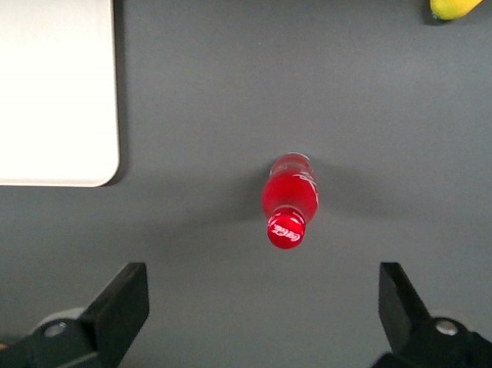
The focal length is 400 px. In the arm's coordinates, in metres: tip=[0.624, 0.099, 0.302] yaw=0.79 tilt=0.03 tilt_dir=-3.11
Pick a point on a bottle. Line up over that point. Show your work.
Bottle: at (289, 197)
Going straight down, the gripper lands at: (283, 151)
Offset right in the picture ≈ 0.010 m
Offset up in the picture ≈ -0.016 m
Picture right, in the arm's axes = (cos(yaw), sin(yaw)) = (cos(0.79), sin(0.79)) = (0.704, 0.710)
Picture up, in the arm's axes = (-sin(yaw), cos(yaw)) = (-0.710, 0.704)
Move = offset right × picture right + offset up × picture up = 0.010 × (0.704, 0.710) + (-0.016) × (-0.710, 0.704) = (0.018, -0.004) m
New position = tip + move = (0.624, 0.099) + (0.018, -0.004) = (0.642, 0.095) m
Length of the move = √(0.018² + (-0.004)²) = 0.018 m
Lined up before the move (within 0.02 m)? 0.018 < 0.02, so yes
